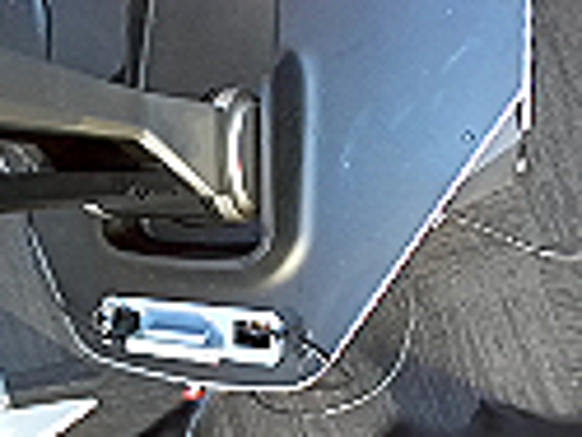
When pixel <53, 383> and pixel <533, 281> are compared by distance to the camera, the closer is pixel <533, 281>.
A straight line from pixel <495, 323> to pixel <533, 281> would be three inches long.
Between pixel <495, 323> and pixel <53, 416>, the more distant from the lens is pixel <53, 416>.
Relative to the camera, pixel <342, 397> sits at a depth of twenty-nine inches.
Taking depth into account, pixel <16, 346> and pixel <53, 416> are eleven inches apart.
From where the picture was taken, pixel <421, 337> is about twenty-seven inches away.
